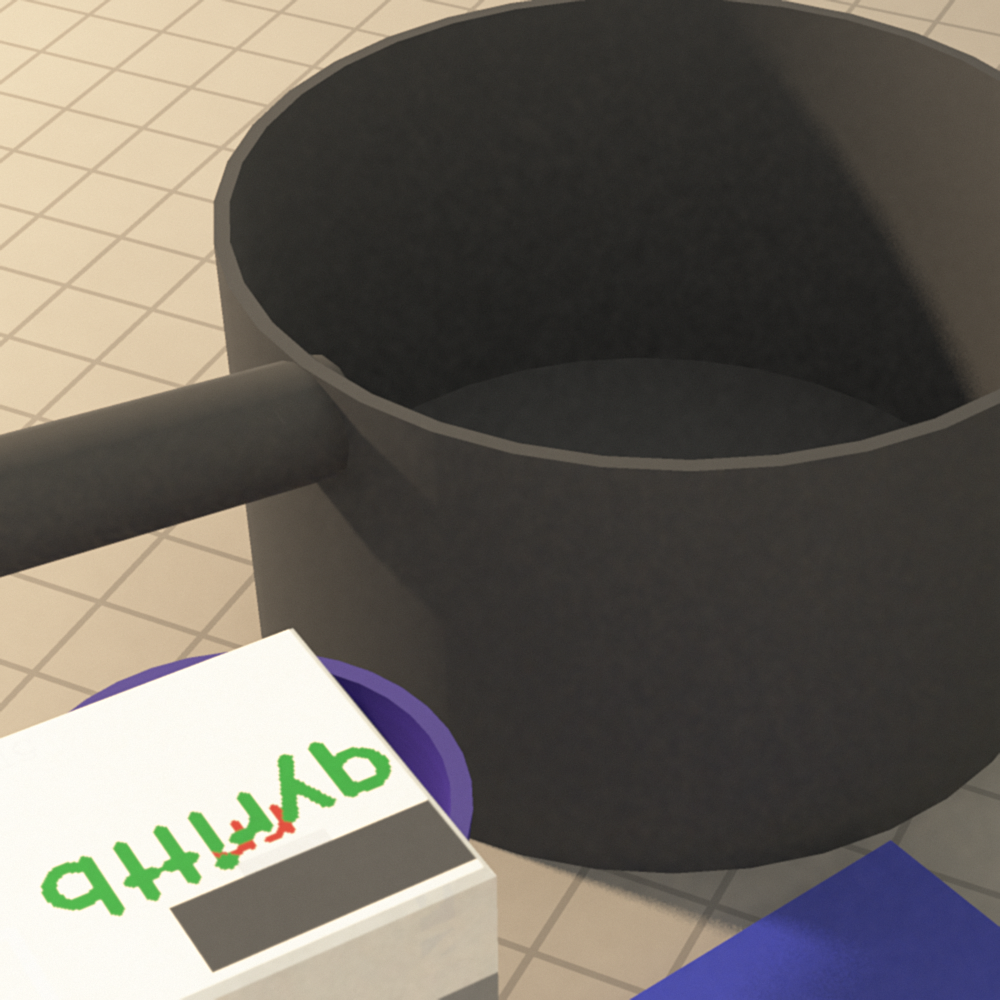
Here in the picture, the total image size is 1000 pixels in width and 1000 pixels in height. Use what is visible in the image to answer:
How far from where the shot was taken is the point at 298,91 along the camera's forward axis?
20.71 inches

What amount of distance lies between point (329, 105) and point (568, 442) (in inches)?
3.85

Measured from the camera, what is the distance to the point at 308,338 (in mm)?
554

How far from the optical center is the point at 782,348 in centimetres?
60.0

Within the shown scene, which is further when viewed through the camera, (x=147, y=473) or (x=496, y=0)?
(x=496, y=0)

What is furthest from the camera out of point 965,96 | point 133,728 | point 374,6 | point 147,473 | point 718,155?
point 374,6

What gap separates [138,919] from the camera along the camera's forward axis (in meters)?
0.22

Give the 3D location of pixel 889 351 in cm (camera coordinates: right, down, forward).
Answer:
(8.7, -3.3, 58.3)

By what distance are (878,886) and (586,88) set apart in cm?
19.2

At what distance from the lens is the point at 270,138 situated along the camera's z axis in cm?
51.7

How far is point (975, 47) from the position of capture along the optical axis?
2.420ft

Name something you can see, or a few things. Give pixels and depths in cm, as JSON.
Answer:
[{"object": "pot", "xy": [614, 317], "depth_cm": 60.3}]

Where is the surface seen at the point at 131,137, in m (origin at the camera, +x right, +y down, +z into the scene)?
(-0.099, -0.097, 0.702)

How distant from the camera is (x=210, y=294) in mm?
641

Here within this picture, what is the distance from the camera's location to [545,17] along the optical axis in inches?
21.90

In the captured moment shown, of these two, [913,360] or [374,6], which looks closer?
[913,360]

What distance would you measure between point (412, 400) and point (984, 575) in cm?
17.1

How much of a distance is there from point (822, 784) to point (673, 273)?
159 mm
